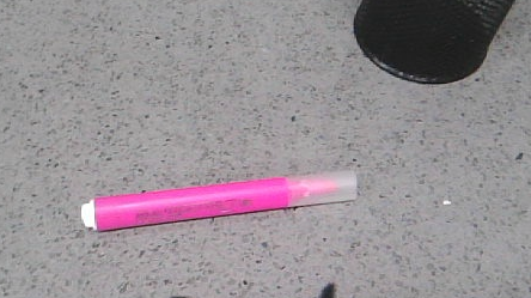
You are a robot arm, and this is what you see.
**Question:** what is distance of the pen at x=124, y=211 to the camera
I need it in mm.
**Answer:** 274mm

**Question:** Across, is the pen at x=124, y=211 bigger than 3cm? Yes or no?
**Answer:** no

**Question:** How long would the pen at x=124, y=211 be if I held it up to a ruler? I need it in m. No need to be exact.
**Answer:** 0.13m

